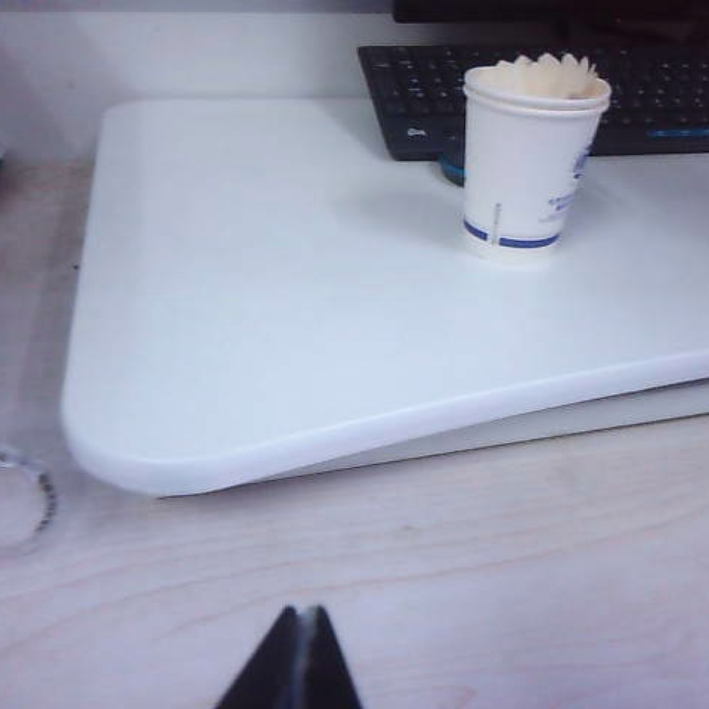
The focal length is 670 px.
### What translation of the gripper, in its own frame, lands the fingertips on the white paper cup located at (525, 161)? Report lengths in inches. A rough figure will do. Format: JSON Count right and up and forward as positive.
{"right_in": 3, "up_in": 0, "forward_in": 11}

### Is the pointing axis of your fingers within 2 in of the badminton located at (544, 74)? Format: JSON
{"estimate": false}

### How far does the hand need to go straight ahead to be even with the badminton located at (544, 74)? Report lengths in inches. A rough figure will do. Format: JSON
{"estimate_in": 12}

